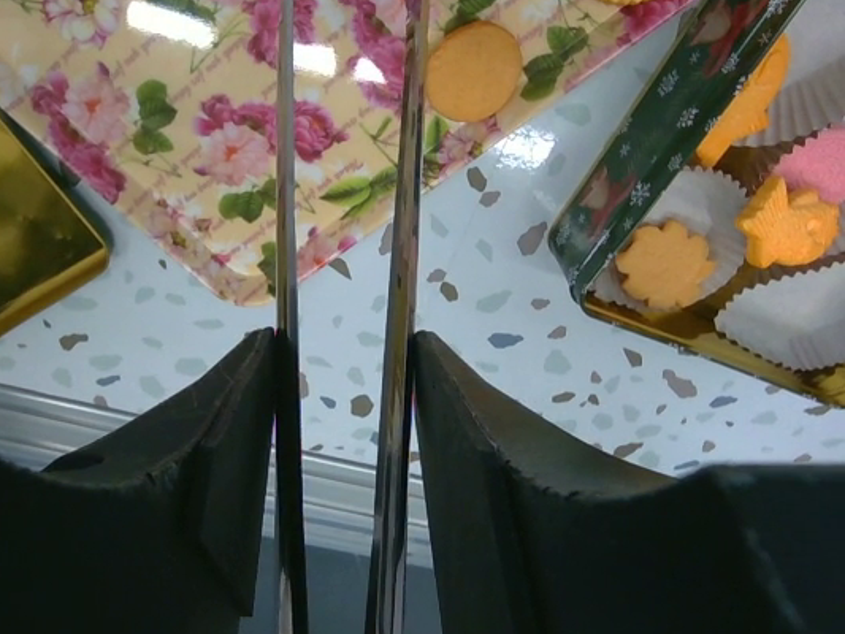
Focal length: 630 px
Would the gripper still be short of the floral tray seen at 107,8 after advancing 7 cm in the direction it points?
[A] Yes
[B] No
[A]
Would the gripper still be short of the orange cookie seen at 666,265 after advancing 8.4 cm in the direction it points?
[A] Yes
[B] No
[A]
Would the gripper still be short of the pink cookie seen at 815,165 after advancing 30 cm in the direction it points?
[A] Yes
[B] No
[B]
Relative to where the hand is now, is the orange cookie seen at 666,265 left or right?
[A] right
[B] left
[A]
If you want to line up with the pink cookie seen at 815,165, is it a left or a right move?
[A] right
[B] left
[A]
The floral tray seen at 107,8 sideways from the fingers: how far?
[A] 10.1 cm right
[B] 10.1 cm left
[B]
